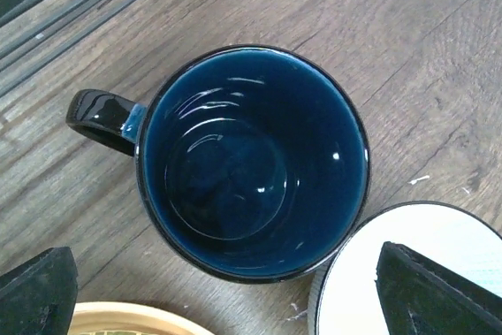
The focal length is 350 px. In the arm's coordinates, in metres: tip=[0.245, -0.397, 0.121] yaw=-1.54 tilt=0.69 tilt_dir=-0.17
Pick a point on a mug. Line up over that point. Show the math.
Mug: at (247, 146)
Where the gripper would land: (214, 257)
Offset right in the image ≈ 0.029 m
Offset up in the image ≈ 0.056 m
Image right, in the arm's axes = (cos(yaw), sin(yaw)) = (cos(-1.54), sin(-1.54)) = (0.031, -1.000)
Image up, in the arm's axes = (-sin(yaw), cos(yaw)) = (1.000, 0.031)
Move = offset right × image right + offset up × image up = 0.029 × (0.031, -1.000) + 0.056 × (1.000, 0.031) = (0.057, -0.027) m
Target = tip + move = (0.245, -0.397) + (0.057, -0.027) = (0.302, -0.424) m
Length of the move = √(0.057² + (-0.027)²) = 0.063 m
Lined up before the move (within 0.02 m)? 0.063 ≥ 0.02, so no
